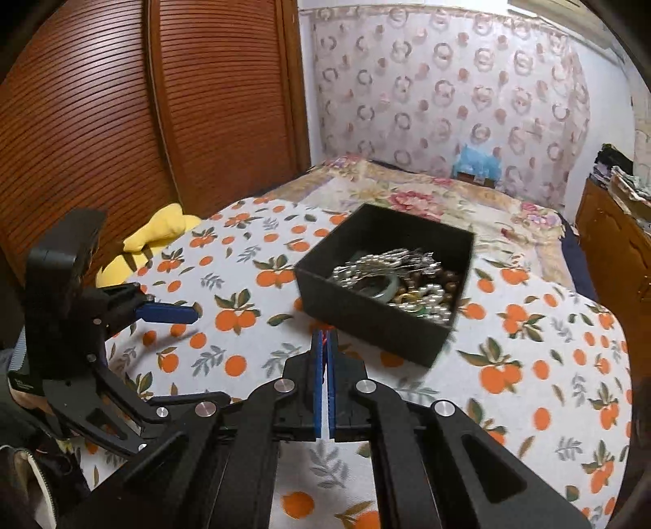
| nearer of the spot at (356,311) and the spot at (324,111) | the spot at (356,311) |
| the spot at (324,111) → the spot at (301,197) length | 1471 mm |
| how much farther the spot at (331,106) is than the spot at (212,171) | 977 mm |
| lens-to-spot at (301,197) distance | 1011 mm |
